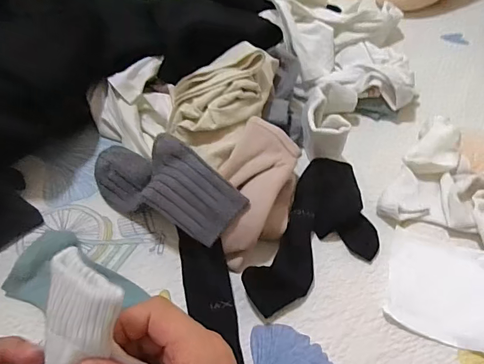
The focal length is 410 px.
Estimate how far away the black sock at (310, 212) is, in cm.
51.4
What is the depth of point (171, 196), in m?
0.486
